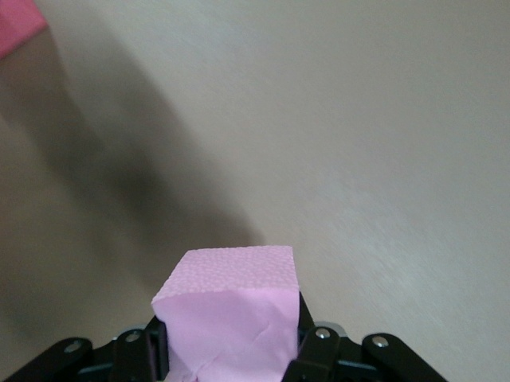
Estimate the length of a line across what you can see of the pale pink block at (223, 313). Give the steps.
Actual size ≈ 5.7 cm
Opposite edges: (155, 313), (298, 313)
Size in the image = 298 − 155 = 143 px
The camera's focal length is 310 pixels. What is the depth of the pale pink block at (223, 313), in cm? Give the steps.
Depth = focal length × actual size ÷ size in the image = 310 × 5.7 ÷ 143 = 12.4 cm
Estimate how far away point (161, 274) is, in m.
0.230
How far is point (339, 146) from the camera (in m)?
0.228
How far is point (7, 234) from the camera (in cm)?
23.3
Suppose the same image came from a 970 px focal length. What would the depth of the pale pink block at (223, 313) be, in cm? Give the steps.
Depth = focal length × actual size ÷ size in the image = 970 × 5.7 ÷ 143 = 38.7 cm
